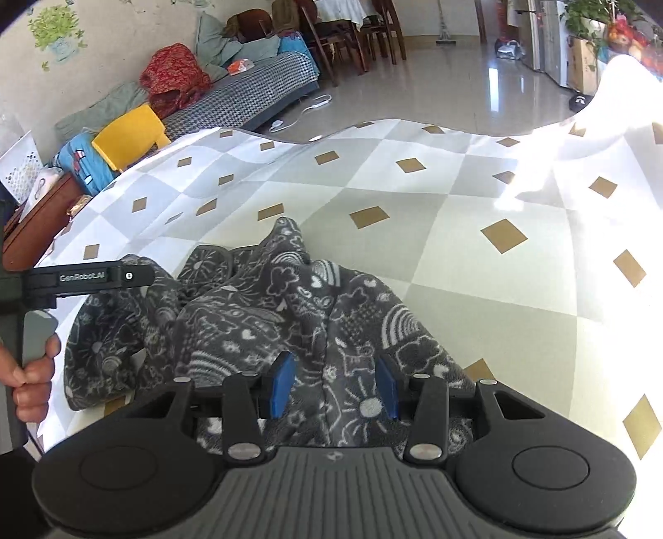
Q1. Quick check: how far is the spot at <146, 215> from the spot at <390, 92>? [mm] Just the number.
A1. 1720

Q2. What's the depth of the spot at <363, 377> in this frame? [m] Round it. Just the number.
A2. 0.24

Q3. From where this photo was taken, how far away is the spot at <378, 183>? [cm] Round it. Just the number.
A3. 49

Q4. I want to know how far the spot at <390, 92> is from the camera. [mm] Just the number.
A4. 1707

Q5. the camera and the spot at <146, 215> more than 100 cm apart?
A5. No

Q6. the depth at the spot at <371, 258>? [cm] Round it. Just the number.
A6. 34

